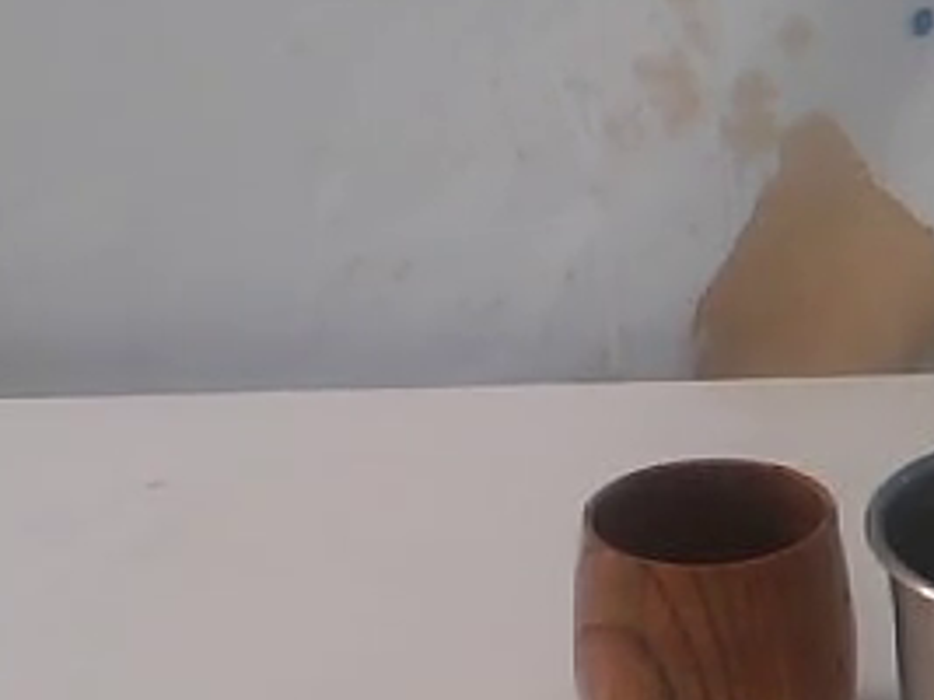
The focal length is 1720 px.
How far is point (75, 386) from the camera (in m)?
0.801
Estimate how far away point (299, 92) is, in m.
0.718
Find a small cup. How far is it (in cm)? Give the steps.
Pixel: (715, 642)
Opposite edges: (575, 633), (851, 633)
Size in the image = 851 − 575 = 276 px
Real size ≈ 6.7 cm
Distance = focal length × real size / size in the image = 1720 × 6.7 / 276 = 41.8 cm
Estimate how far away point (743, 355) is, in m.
0.755
